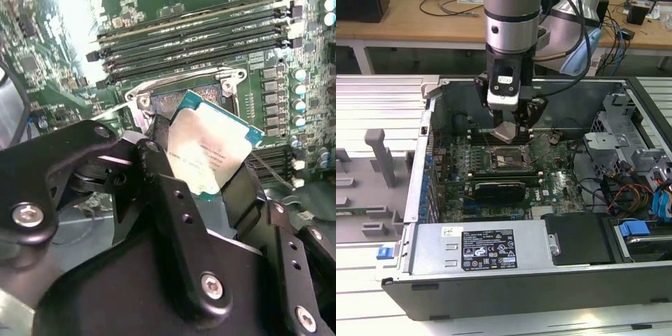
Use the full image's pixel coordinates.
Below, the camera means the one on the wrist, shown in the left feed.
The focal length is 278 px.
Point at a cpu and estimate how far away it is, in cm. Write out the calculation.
Position in the image: (206, 152)
Endpoints: (169, 127), (237, 168)
Apparent size = √((237 - 169)² + (168 - 127)²) = 79 px
True size ≈ 4.3 cm
Distance = focal length · true size / apparent size = 278 · 4.3 / 79 = 15.1 cm
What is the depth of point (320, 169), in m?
0.270
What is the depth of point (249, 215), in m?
0.126
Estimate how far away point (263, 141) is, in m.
0.257
